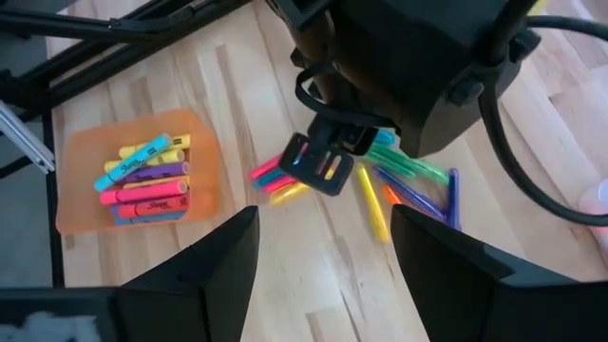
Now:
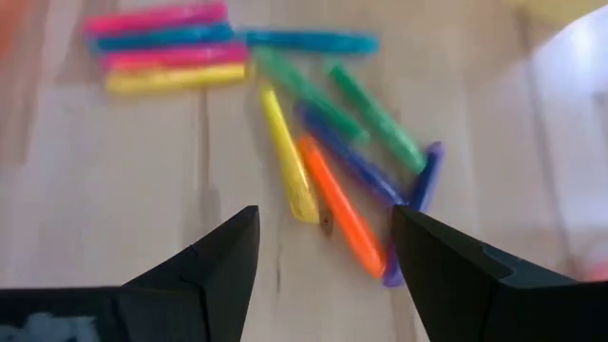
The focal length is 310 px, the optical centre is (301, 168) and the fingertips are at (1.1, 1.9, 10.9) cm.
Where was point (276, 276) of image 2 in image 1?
[391, 276]
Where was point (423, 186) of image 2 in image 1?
[452, 201]
